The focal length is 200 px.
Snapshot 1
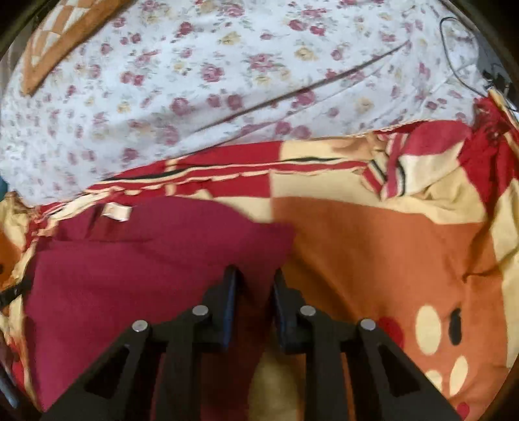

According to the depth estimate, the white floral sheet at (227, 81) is 19.3 cm from the camera.
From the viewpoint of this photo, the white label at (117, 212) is 20.6 cm away.
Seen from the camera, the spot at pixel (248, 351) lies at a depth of 9.9 cm.
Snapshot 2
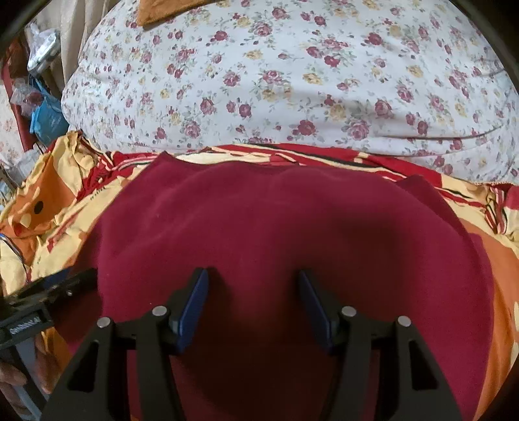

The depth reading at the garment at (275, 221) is 13.4 cm.
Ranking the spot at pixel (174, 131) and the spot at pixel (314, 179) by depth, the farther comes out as the spot at pixel (174, 131).
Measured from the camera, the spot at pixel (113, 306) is 11.0 cm away.
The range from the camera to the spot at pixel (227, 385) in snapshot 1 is 8.5 cm.
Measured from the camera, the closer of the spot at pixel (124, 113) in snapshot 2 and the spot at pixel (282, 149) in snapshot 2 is the spot at pixel (282, 149) in snapshot 2.
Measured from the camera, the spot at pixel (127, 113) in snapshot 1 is 21.2 cm away.
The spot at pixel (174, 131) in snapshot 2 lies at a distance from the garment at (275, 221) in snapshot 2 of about 28.6 cm.
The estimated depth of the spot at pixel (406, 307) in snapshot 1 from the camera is 10.0 cm.
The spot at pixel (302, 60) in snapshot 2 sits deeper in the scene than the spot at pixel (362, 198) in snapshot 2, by 8.0 cm.
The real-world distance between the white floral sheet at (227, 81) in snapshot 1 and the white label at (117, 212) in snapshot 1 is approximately 20.8 cm.
